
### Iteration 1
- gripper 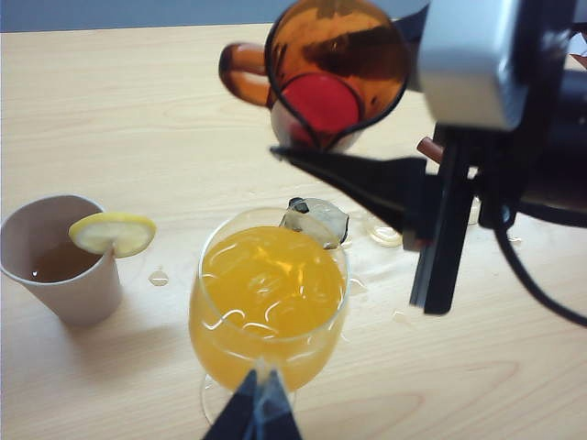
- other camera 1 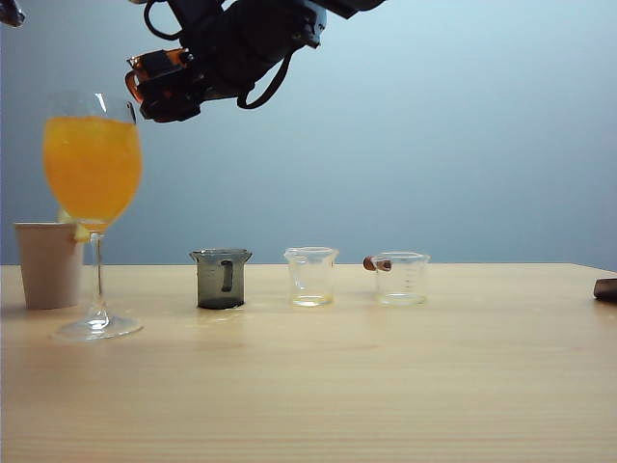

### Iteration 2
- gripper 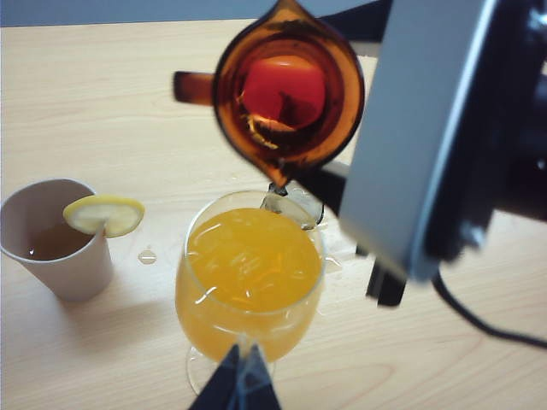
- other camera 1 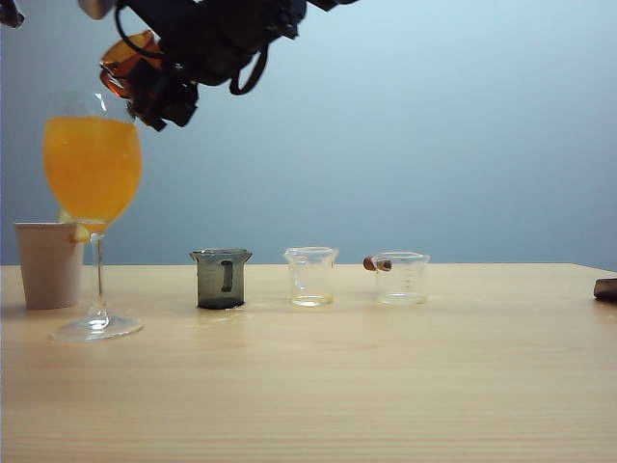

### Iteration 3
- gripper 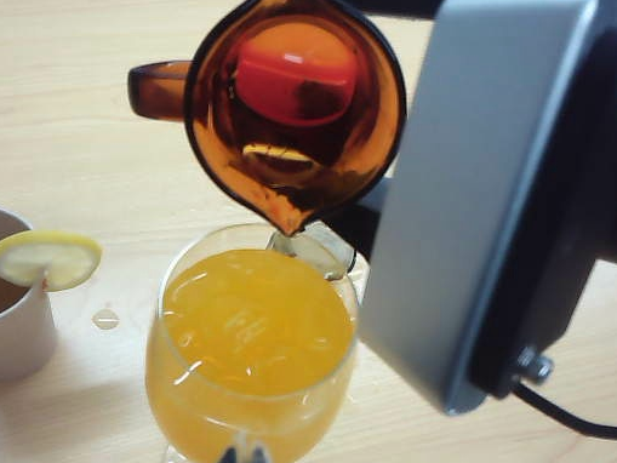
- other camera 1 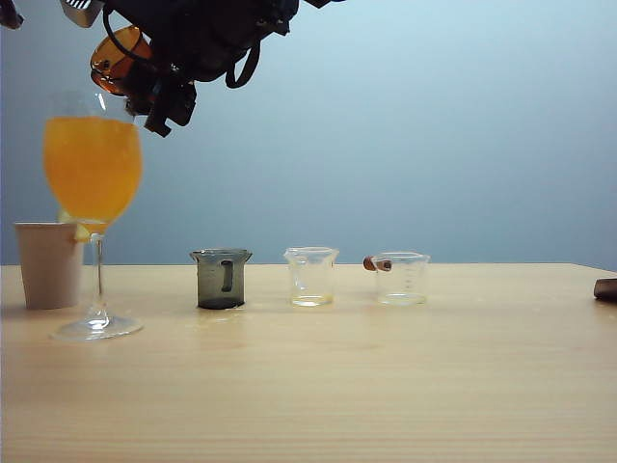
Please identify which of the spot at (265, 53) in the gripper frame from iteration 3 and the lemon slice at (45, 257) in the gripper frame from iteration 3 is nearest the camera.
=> the spot at (265, 53) in the gripper frame from iteration 3
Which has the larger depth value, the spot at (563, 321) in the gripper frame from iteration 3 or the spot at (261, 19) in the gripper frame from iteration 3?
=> the spot at (261, 19) in the gripper frame from iteration 3
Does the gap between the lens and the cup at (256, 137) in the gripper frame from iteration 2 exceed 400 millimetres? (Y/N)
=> N
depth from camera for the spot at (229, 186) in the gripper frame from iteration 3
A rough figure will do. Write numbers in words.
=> one hundred fifty millimetres
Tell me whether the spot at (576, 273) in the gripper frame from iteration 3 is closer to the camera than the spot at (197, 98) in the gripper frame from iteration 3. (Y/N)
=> Y
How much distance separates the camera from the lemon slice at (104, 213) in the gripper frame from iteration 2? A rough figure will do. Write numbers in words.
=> two hundred eighty-one millimetres
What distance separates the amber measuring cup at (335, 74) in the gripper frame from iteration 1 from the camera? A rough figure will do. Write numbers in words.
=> one hundred ninety-seven millimetres
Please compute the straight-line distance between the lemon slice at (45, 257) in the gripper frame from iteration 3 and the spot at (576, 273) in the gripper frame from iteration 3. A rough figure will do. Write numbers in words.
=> two hundred fifty-six millimetres
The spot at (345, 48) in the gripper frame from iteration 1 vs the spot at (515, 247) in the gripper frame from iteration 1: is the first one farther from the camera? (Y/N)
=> N
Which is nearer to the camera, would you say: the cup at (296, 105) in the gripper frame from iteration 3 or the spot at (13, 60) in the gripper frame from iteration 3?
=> the cup at (296, 105) in the gripper frame from iteration 3
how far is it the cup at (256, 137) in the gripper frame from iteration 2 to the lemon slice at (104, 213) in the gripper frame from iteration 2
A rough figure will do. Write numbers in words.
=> one hundred seventy-one millimetres
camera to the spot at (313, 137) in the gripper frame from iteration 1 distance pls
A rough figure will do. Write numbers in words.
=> one hundred eighty-two millimetres
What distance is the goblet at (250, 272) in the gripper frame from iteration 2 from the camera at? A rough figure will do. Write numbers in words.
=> one hundred eighty millimetres
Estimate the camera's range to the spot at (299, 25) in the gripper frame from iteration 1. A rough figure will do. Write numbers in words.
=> one hundred seventy-five millimetres
